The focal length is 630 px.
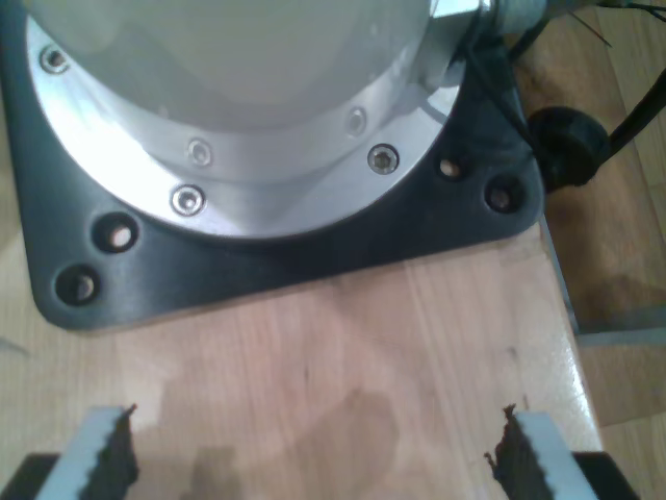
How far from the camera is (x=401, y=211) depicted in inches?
7.21

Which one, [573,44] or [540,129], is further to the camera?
[573,44]

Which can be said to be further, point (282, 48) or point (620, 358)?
point (620, 358)

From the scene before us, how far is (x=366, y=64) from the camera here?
0.431ft

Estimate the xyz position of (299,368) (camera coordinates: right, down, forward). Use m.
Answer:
(-0.010, 0.032, 0.180)

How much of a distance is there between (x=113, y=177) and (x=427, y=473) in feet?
0.384

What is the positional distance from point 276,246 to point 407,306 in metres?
0.042

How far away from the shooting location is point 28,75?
0.598 ft

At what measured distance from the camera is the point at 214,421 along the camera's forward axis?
176mm

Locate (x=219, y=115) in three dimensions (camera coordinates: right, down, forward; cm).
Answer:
(-2.3, -2.8, 13.0)

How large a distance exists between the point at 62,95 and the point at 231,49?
85mm

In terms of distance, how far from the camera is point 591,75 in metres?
0.950

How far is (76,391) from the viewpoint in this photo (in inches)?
6.93

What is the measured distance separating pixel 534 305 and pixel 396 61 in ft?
0.276

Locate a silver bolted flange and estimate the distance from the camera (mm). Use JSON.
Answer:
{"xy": [250, 178], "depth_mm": 167}

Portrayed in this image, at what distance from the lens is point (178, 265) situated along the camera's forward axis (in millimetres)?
178

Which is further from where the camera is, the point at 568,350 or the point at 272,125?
the point at 568,350

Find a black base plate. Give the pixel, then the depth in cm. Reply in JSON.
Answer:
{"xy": [312, 250], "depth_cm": 18.0}

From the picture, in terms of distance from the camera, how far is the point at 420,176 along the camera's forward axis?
0.185 meters
